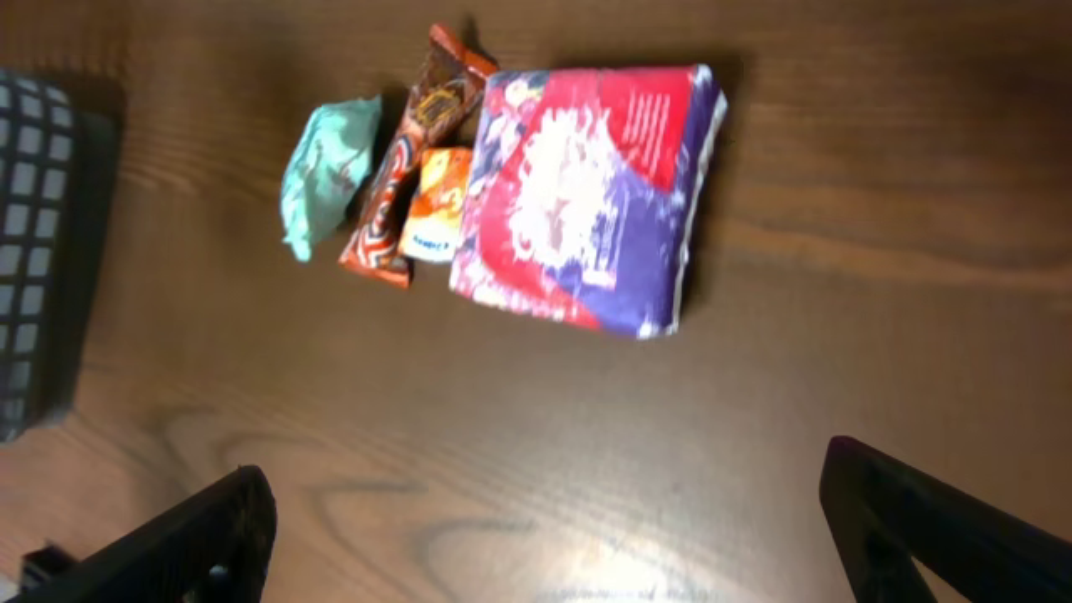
Not the length, the width: how wide is the teal packet? Answer in inches. Just the number. Answer: 1.9
Say the depth of the teal packet. Answer in inches. Just the number. Answer: 14.5
What would a ruler say the teal packet is, lengthwise? Answer in inches. Just the number. Answer: 4.3
